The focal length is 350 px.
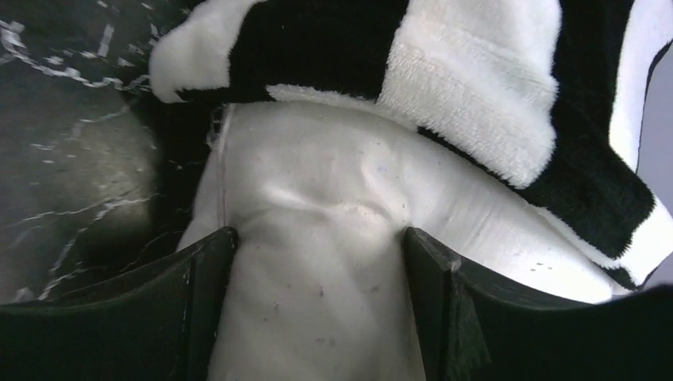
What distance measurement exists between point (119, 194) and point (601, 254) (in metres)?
0.228

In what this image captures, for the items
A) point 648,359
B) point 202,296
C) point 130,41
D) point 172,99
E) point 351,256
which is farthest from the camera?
point 130,41

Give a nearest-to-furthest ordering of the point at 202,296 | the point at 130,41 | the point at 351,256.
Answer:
1. the point at 202,296
2. the point at 351,256
3. the point at 130,41

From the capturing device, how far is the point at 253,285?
5.15 inches

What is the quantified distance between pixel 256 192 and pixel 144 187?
3.49 inches

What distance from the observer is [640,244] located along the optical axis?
0.143m

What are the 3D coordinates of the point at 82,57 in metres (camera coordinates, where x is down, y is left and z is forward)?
(-0.068, 0.127, 0.169)

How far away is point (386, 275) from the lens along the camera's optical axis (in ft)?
0.426

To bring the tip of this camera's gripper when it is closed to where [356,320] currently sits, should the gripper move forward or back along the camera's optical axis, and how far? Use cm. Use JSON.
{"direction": "back", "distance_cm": 2.2}

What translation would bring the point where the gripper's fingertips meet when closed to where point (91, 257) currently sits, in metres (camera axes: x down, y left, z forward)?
(0.015, 0.116, 0.023)

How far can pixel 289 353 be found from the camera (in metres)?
0.124

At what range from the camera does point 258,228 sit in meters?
0.136

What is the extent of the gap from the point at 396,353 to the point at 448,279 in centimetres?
5.0

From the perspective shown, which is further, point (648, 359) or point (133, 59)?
point (133, 59)

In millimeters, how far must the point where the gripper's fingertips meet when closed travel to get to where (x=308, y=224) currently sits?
19

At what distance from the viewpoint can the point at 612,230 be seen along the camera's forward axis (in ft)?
0.442

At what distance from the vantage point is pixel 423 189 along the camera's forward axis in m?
0.139

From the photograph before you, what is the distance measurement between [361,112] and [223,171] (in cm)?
6.3

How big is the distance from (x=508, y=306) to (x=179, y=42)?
148mm

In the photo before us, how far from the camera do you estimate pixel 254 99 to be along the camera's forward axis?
13.9cm

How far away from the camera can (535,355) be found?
57 mm

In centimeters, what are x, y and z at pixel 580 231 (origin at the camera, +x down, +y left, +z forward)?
(1.5, -9.5, 13.3)

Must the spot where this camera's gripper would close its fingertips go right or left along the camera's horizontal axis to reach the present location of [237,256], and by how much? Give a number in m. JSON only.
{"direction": "left", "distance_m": 0.032}

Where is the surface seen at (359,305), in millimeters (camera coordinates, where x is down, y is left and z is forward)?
(41, -8, 128)

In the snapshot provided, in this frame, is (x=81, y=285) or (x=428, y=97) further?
(x=81, y=285)

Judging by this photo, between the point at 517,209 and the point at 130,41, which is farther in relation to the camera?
the point at 130,41
